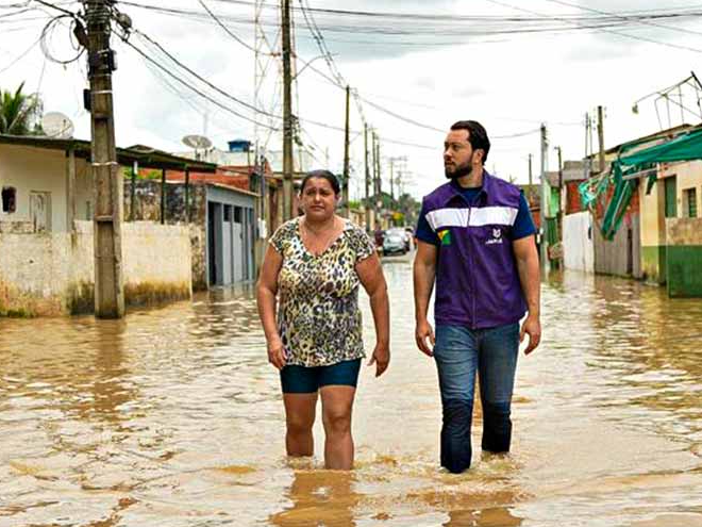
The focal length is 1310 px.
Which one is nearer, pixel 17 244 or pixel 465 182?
pixel 465 182

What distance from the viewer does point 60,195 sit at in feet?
91.1

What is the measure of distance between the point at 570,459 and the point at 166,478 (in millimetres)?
2372

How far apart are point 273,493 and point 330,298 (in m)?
1.03

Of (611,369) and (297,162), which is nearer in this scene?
(611,369)

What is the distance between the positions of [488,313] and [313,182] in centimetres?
113

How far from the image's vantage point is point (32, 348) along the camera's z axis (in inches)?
623

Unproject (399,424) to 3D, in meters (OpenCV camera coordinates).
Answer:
(0.35, 1.15, 9.40)

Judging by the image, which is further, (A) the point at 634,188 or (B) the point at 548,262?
(B) the point at 548,262

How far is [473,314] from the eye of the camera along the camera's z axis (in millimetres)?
6670

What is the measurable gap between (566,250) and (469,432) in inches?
1854

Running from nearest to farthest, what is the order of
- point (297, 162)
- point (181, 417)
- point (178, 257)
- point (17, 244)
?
1. point (181, 417)
2. point (17, 244)
3. point (178, 257)
4. point (297, 162)

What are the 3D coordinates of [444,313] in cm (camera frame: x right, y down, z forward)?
(48, 26, 672)

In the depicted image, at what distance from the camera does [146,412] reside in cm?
1000

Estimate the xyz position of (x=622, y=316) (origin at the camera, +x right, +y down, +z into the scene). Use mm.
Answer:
(4295, 841, 20771)

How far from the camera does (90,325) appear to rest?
1997cm

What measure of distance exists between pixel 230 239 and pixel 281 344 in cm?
3432

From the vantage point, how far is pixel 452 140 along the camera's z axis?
21.9 feet

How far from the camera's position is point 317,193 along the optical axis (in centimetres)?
676

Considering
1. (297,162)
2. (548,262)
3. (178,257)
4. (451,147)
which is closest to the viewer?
(451,147)

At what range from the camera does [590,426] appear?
9059 millimetres

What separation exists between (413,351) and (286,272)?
8.32 m

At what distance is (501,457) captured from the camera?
24.2 feet
